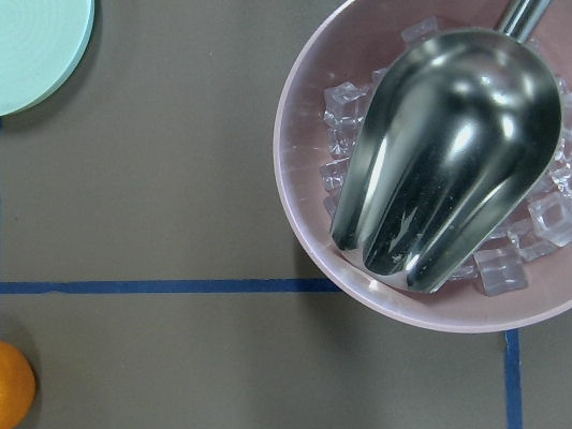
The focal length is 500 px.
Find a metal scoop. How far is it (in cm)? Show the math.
Location: (462, 130)
Opposite edges: (392, 65), (534, 181)
Apparent size = √((534 - 392)² + (181 - 65)²) = 183 px
Actual size ≈ 9.6 cm
Depth = focal length × actual size / apparent size = 500 × 9.6 / 183 = 26.2 cm
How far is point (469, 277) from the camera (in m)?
0.298
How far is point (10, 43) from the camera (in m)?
0.419
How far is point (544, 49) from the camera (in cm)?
29.8
